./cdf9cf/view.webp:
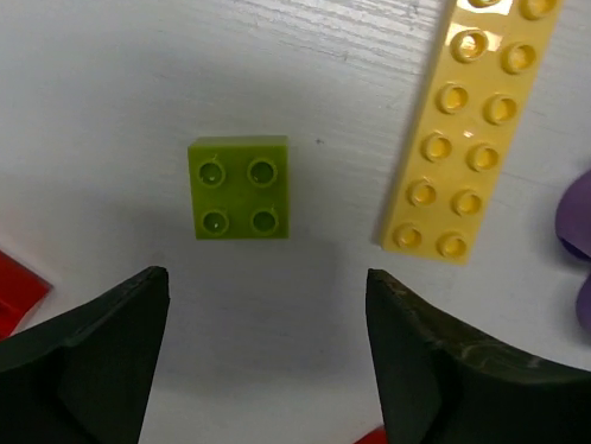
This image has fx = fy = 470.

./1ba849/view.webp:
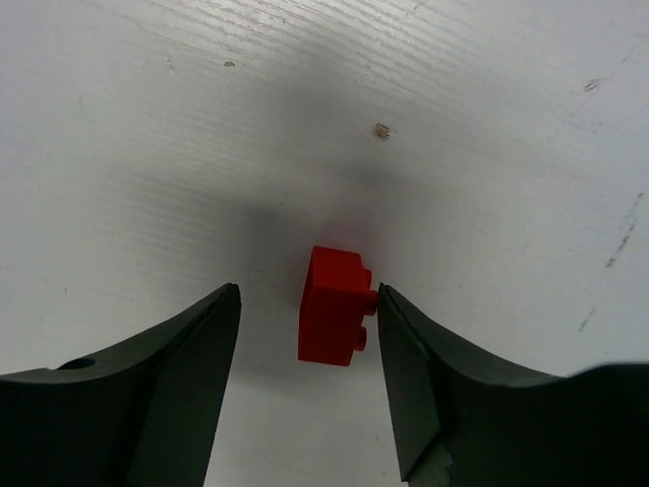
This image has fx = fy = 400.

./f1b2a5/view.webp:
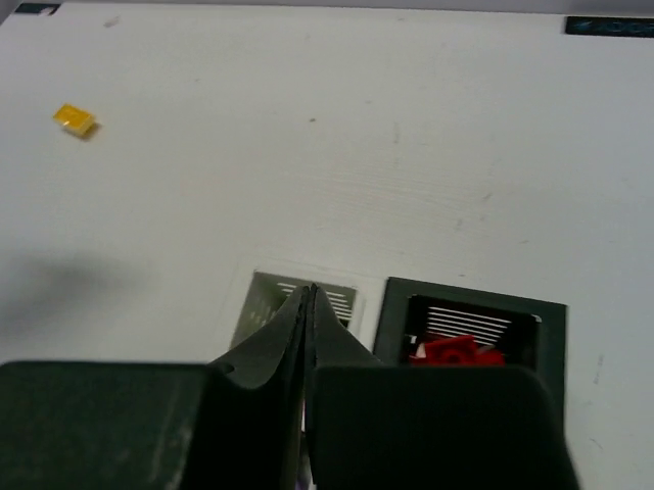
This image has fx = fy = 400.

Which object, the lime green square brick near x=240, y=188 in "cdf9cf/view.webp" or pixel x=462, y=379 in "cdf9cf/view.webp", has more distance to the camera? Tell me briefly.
Probably the lime green square brick near x=240, y=188 in "cdf9cf/view.webp".

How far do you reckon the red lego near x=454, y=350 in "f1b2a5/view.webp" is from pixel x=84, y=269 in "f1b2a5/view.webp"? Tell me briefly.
My estimate is 43.5 cm.

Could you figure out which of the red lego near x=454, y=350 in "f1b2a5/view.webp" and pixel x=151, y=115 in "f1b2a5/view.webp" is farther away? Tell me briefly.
Pixel x=151, y=115 in "f1b2a5/view.webp" is further.

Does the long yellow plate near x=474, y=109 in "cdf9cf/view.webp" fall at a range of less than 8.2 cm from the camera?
No.

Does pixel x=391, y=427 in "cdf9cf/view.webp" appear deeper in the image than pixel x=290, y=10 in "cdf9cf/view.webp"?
No.

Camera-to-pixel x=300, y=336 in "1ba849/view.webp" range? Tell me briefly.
Close to 14.3 cm.

